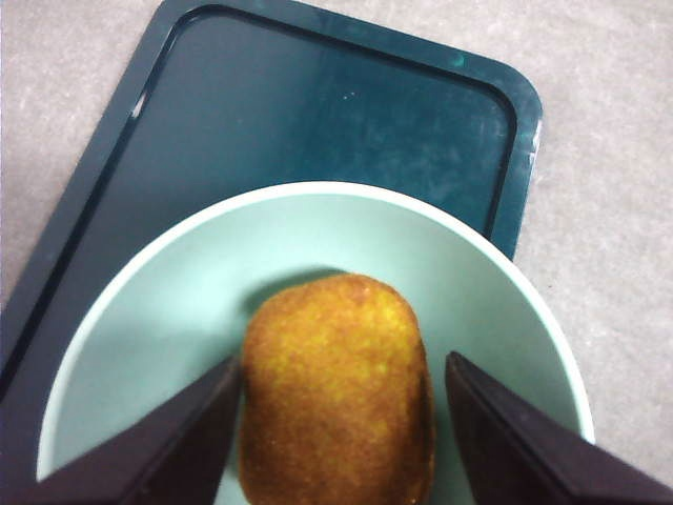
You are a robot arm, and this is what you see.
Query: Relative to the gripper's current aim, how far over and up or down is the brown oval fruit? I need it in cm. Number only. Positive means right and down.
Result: -0.3, 0.4
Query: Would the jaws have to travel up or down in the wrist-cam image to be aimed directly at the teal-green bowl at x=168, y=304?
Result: up
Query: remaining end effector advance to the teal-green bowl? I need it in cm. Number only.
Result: 0.9
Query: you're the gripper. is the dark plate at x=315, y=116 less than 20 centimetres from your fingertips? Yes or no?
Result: Yes.
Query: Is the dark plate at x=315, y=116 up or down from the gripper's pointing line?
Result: up
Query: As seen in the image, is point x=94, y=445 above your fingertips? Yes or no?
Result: No.
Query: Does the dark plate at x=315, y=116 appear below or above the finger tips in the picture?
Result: Above.
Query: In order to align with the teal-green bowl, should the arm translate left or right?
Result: left
